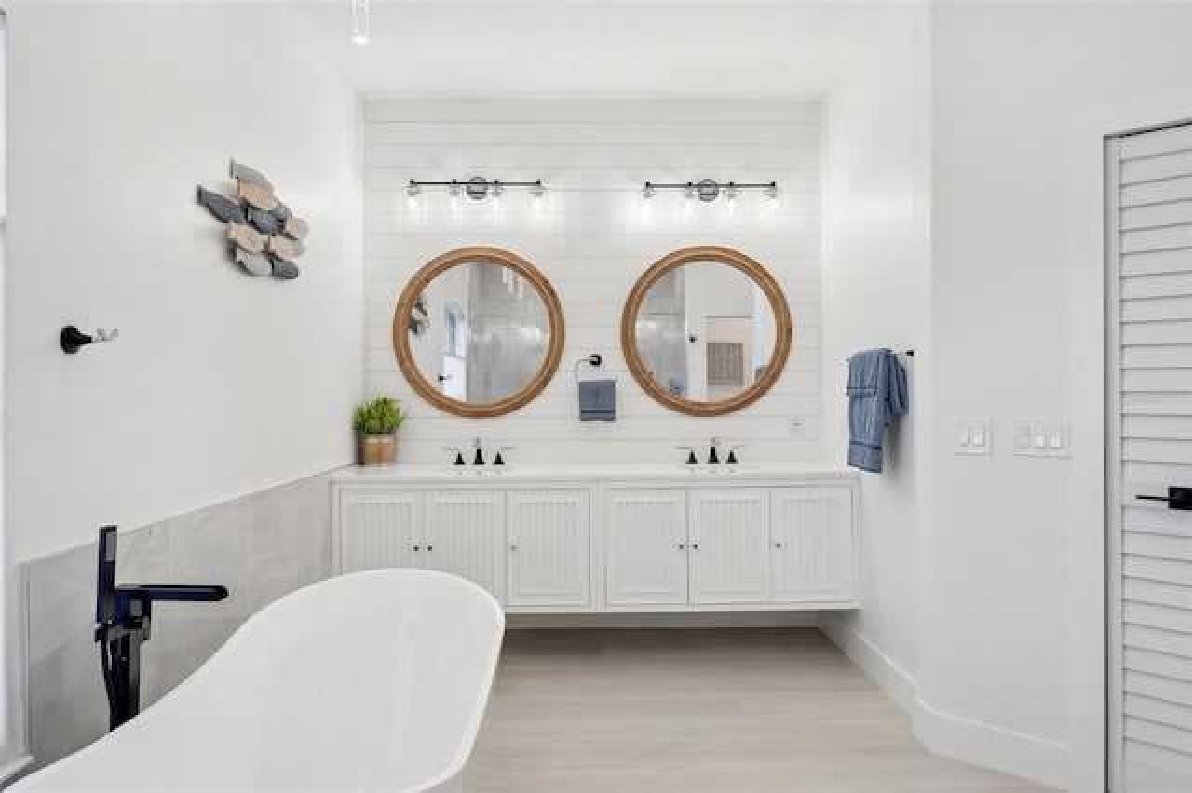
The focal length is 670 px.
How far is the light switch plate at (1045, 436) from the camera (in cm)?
235.0
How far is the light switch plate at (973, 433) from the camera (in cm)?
245.9
